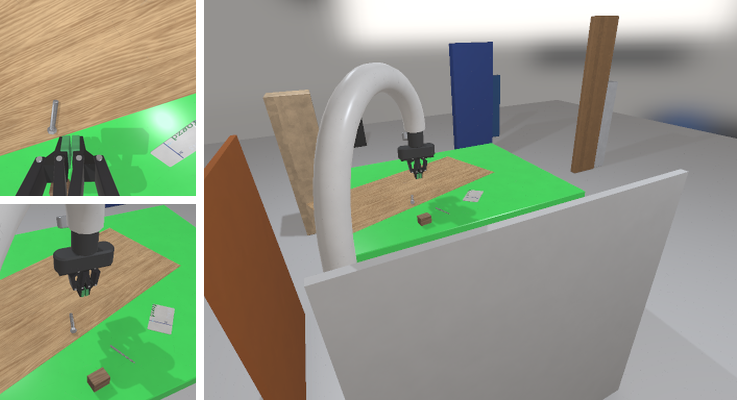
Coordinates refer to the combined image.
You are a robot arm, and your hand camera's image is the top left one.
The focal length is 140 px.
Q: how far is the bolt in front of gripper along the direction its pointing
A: 6.6 centimetres.
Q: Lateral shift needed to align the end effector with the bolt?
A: Left: 3.0 centimetres.
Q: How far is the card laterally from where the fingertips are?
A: Right: 17.4 centimetres.
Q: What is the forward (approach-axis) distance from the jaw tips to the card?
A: 6.8 centimetres.
